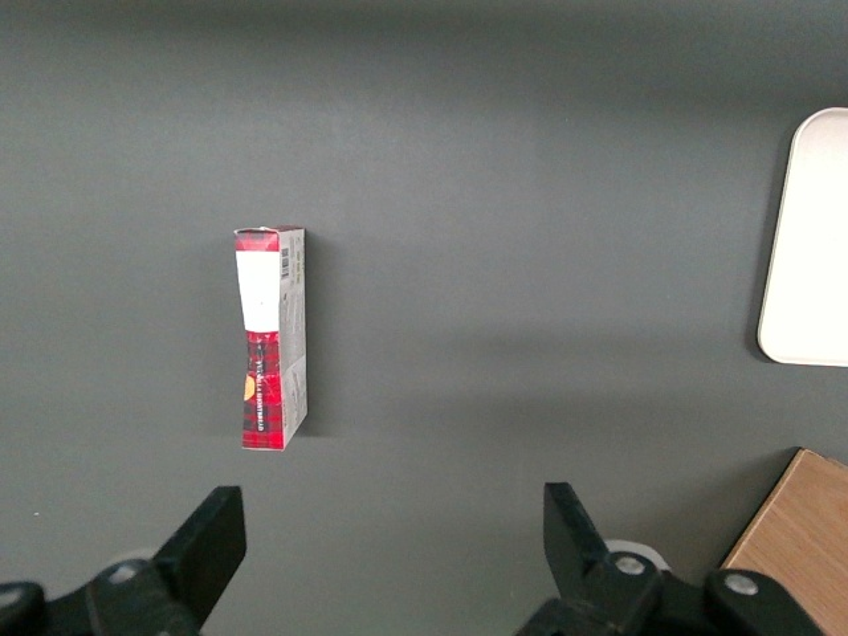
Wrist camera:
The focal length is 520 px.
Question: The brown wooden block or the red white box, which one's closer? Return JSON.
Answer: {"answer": "red white box"}

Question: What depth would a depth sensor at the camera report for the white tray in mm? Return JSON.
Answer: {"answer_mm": 539}

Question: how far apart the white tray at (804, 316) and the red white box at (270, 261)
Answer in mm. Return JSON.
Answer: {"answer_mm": 542}

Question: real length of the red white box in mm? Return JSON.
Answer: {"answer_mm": 202}

